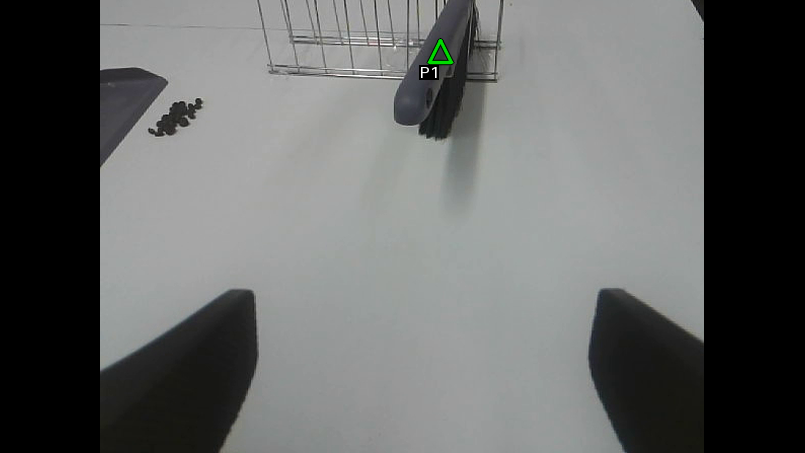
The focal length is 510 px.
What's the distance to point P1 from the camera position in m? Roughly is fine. 0.46m
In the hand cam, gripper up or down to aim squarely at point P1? up
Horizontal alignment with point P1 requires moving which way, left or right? right
